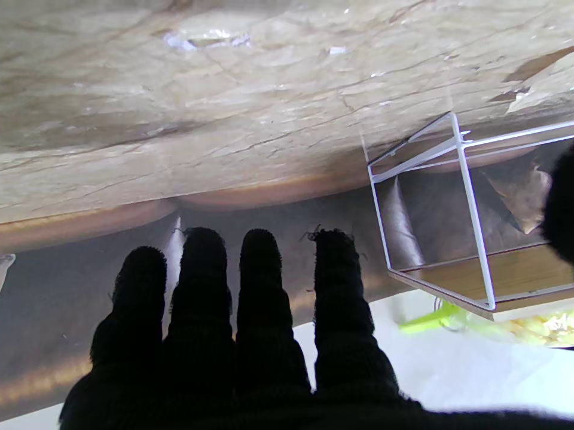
1. Camera distance of pixel 366,180? [millimeters] Answer in a sentence.
In camera coordinates, pixel 366,180 has a depth of 582 mm.
2. Tell me: pixel 44,392 or pixel 352,208, which is nearer the camera? Answer in a sentence.
In the comparison between pixel 44,392 and pixel 352,208, the closer to the camera is pixel 44,392.
3. Give the depth of pixel 418,58 relative to the camera. [millimeters] Answer in a sentence.
In this image, the depth of pixel 418,58 is roughly 173 mm.
4. Now determine: pixel 4,208 or pixel 67,250, which is farther from the camera? Answer in a sentence.
Out of pixel 4,208 and pixel 67,250, the one further from the camera is pixel 67,250.
5. Along the viewing direction, how far away is pixel 47,151? [millimeters] Answer in a sentence.
Looking through the camera, pixel 47,151 is about 178 mm away.
6. Give me the direct distance from pixel 418,58 to pixel 44,392. [millimeters] Answer in a sentence.
Pixel 44,392 lies at a distance from pixel 418,58 of about 488 mm.
